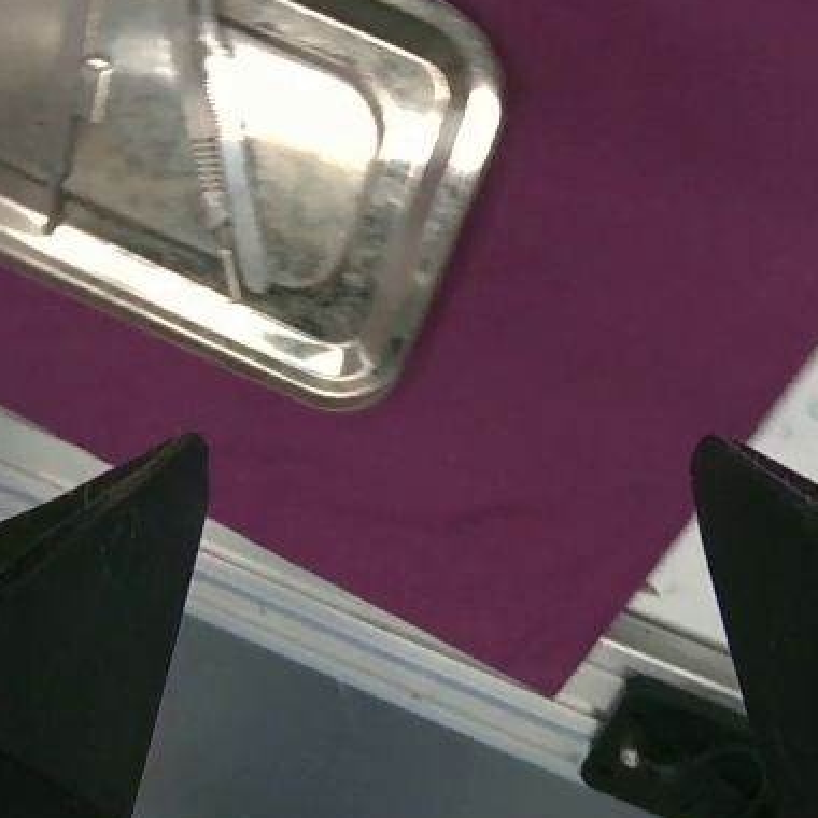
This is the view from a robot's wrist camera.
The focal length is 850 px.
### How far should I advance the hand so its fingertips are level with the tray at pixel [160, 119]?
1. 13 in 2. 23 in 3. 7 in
3

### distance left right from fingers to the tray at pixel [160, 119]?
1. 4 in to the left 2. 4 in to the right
1

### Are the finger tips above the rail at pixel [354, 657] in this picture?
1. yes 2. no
1

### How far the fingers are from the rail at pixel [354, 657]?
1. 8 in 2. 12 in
2

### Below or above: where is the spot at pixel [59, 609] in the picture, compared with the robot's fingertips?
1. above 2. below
2

